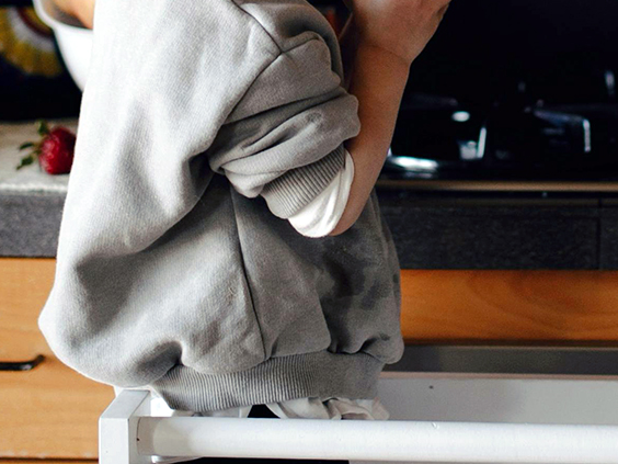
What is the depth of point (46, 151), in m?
1.140
